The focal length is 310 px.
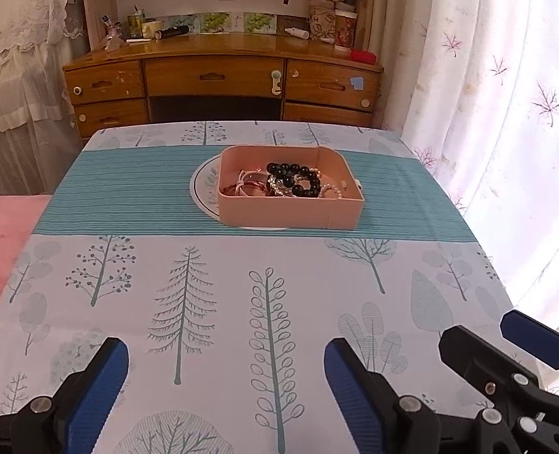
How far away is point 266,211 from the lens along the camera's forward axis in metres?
0.37

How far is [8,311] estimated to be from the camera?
0.24 meters

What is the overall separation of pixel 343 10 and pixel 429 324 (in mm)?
1354

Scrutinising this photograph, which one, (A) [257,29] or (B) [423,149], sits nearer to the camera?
(B) [423,149]

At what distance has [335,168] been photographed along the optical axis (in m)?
0.46

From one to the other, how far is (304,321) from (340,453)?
13.3 centimetres

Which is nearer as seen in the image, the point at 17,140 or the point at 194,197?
the point at 194,197

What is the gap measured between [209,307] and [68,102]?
48.32 inches

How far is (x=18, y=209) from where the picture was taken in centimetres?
54.2

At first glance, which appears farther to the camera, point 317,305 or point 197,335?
point 317,305

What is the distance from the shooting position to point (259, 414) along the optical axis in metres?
0.22

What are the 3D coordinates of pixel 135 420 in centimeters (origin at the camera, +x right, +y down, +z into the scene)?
(-11.3, 15.9, 19.9)

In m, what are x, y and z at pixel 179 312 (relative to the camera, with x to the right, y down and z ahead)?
(-0.097, 0.083, 0.284)

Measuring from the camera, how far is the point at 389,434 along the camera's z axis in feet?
0.21

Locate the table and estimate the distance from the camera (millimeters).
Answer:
(185, 290), 304 millimeters

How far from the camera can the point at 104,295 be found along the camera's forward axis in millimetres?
285

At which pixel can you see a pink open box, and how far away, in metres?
(289, 212), 0.374 metres

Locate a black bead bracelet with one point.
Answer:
(294,174)

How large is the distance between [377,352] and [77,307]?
1.021ft

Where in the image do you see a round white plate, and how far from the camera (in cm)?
(204, 187), 43.8 cm

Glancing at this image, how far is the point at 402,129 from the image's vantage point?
846 mm
